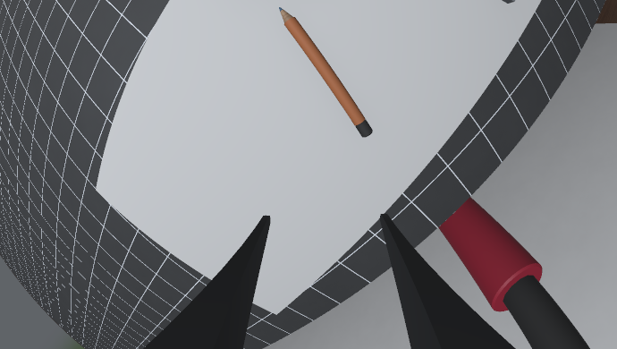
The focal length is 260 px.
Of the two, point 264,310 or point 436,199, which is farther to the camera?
point 264,310

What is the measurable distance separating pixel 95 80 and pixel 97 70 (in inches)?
0.41

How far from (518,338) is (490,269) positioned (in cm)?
19.8

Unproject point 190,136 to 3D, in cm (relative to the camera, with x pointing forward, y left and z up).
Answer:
(20.1, 10.1, 3.1)

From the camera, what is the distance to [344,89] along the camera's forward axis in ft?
0.572

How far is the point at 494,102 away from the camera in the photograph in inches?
6.95

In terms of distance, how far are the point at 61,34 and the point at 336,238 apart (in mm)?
386

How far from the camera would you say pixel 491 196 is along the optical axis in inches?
21.38

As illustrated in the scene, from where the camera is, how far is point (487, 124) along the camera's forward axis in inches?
7.25

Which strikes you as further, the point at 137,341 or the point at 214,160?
the point at 137,341

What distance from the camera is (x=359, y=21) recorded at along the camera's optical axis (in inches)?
6.39

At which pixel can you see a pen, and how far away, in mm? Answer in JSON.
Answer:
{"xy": [326, 73], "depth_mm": 169}

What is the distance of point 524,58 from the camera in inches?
6.22

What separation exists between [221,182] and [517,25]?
1.006 feet

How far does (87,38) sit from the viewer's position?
16.7 cm

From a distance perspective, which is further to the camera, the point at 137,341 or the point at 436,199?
the point at 137,341

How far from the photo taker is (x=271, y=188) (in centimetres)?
21.4

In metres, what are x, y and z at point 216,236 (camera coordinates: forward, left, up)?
(0.236, 0.090, -0.062)
